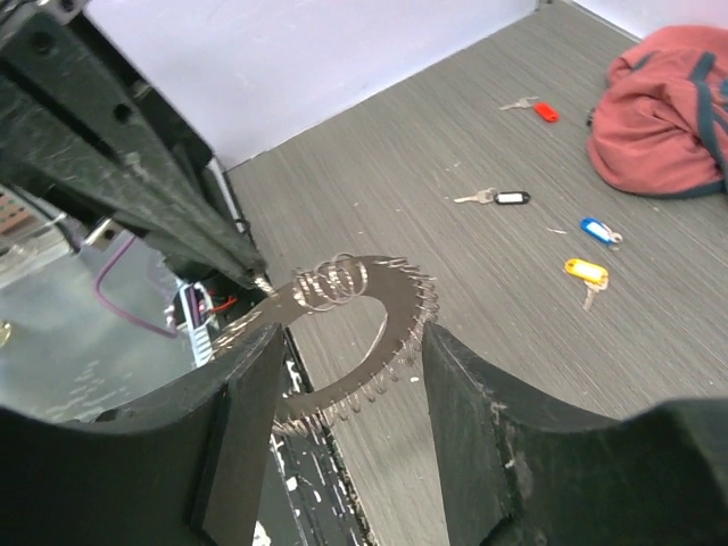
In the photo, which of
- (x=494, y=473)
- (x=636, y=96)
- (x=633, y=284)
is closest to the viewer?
(x=494, y=473)

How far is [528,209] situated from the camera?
0.61 meters

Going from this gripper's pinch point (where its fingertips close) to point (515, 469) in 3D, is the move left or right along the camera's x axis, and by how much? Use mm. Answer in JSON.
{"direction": "right", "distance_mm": 22}

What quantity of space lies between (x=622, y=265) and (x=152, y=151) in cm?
53.9

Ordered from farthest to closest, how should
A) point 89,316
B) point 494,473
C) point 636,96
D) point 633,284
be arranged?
point 89,316 → point 636,96 → point 633,284 → point 494,473

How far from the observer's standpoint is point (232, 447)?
83 millimetres

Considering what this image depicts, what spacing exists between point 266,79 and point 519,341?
60.5 cm

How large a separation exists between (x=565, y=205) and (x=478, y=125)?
0.677 feet

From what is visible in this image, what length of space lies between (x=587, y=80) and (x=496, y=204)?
0.28m

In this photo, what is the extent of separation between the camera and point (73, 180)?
0.17m

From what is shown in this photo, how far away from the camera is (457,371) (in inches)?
3.90

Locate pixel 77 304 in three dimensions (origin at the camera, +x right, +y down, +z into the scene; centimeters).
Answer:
(-46.2, 4.3, 73.2)

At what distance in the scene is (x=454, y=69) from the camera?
80.0 centimetres

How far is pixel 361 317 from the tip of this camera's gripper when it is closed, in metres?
0.44

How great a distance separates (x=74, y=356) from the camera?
67.5cm

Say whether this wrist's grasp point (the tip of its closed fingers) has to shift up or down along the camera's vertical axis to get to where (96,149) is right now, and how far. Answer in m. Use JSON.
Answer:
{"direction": "up", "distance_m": 0.068}

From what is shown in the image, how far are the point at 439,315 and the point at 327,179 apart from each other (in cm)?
31.5

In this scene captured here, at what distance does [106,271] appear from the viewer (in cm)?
75.4

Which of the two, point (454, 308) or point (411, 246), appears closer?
point (454, 308)

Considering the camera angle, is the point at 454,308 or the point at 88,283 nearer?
the point at 454,308

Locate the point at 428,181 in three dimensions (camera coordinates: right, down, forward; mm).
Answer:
(107, -147, 681)

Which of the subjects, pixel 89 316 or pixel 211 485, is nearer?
pixel 211 485

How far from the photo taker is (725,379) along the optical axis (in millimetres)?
447

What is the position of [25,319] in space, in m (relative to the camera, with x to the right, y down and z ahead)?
(-0.559, 0.069, 0.744)

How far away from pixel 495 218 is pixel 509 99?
24.6 cm

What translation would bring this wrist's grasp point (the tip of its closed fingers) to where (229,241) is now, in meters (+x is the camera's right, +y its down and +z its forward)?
(-0.051, -0.033, 0.036)

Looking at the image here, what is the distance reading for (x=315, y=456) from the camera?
0.51 meters
